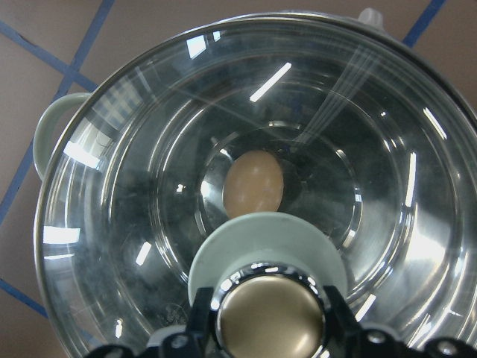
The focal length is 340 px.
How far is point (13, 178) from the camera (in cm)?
34.7
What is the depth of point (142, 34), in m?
0.31
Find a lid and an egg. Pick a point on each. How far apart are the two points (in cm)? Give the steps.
Lid: pixel (370, 137), depth ≈ 24.9 cm
Egg: pixel (254, 179), depth ≈ 25.4 cm
Difference in the image plane ≈ 8.9 cm
Depth difference = 25.4 - 24.9 = 0.5 cm
Distance = √(difference in the image plane² + depth difference²) = √(8.9² + 0.5²) = 8.9 cm
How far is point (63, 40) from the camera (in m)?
0.32
